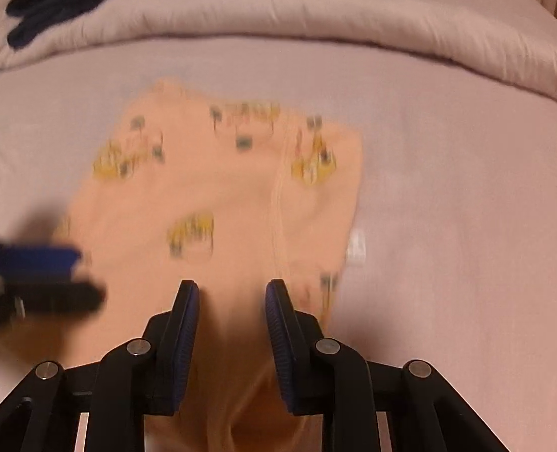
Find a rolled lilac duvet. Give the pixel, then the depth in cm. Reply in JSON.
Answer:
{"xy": [334, 16], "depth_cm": 33.2}

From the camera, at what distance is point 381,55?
0.345 m

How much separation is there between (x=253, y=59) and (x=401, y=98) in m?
0.181

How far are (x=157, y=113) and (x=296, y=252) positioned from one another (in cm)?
14.4

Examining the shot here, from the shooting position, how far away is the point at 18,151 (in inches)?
10.14

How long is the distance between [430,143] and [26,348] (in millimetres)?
334

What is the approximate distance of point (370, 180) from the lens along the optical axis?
220mm

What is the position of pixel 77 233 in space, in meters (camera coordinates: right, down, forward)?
(-0.115, 0.005, 0.151)

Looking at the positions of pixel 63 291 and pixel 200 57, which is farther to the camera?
pixel 200 57

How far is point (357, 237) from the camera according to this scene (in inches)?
7.53

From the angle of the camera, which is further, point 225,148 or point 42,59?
point 42,59

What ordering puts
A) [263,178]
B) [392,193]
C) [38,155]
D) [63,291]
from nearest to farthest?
[63,291] < [263,178] < [392,193] < [38,155]

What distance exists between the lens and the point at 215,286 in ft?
0.464

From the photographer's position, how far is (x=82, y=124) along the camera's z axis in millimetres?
277

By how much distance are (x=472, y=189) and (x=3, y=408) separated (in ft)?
0.943

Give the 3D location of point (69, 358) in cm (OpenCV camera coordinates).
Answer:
(-10.5, 7.1, 12.4)

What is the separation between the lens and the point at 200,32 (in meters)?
0.393

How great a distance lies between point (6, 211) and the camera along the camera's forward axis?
20.2 cm
